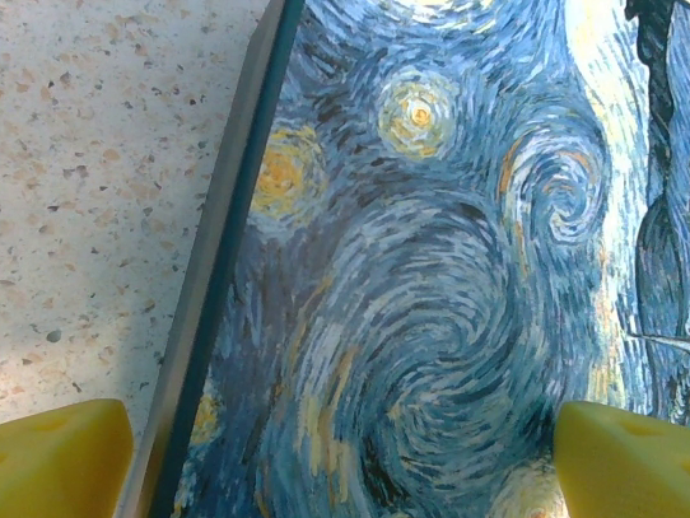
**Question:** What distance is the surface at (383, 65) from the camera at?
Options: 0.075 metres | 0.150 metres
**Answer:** 0.075 metres

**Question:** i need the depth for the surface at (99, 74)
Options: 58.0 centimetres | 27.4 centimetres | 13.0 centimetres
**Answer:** 13.0 centimetres

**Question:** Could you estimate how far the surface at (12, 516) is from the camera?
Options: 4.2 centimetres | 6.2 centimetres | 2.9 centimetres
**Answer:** 6.2 centimetres

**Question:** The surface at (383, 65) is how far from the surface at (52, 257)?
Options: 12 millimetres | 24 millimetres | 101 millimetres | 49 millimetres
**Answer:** 101 millimetres

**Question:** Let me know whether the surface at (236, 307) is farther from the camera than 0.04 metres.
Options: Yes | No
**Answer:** Yes

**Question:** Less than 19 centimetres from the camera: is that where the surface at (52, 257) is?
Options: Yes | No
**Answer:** Yes

